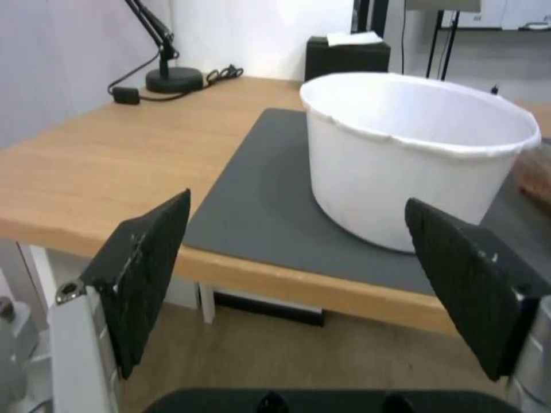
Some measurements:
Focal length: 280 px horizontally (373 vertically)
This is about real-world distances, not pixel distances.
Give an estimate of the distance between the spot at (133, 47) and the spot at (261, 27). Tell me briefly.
Just about 15.9 inches.
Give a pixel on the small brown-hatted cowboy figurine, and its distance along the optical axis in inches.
I can't see the small brown-hatted cowboy figurine here.
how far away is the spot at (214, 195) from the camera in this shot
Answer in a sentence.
That's 13.9 inches.
